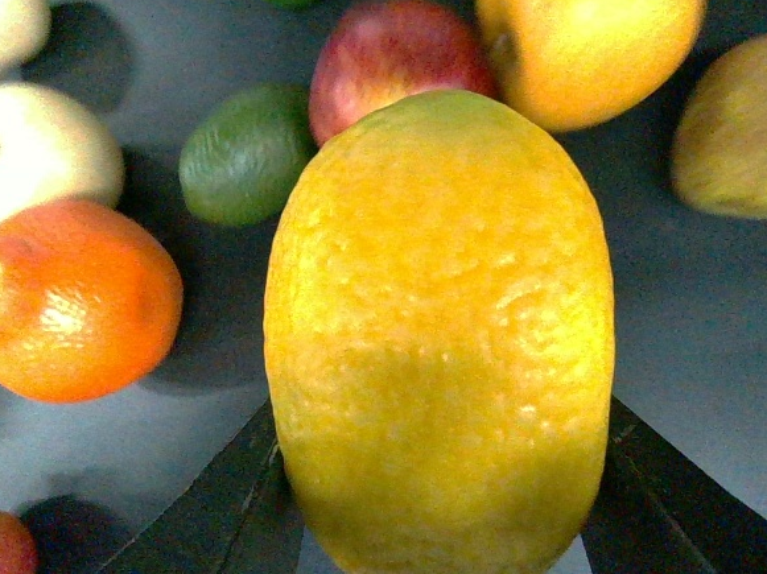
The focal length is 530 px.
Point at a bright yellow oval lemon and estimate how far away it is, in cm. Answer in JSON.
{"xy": [441, 335], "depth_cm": 6.4}
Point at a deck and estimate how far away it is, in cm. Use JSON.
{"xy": [718, 351], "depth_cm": 21.7}
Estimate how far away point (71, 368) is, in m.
0.218
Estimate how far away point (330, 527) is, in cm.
7.3
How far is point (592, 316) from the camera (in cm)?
6.8
